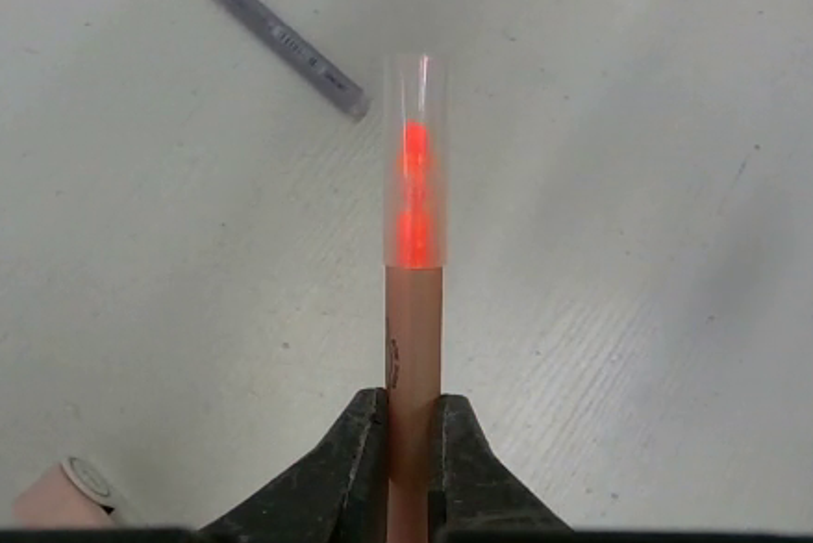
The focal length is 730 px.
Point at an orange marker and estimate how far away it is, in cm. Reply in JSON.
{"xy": [421, 234], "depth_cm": 13.7}
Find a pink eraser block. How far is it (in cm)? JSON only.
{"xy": [50, 503], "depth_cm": 26.2}
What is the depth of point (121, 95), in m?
0.316
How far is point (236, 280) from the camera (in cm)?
31.3
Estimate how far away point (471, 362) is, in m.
0.323
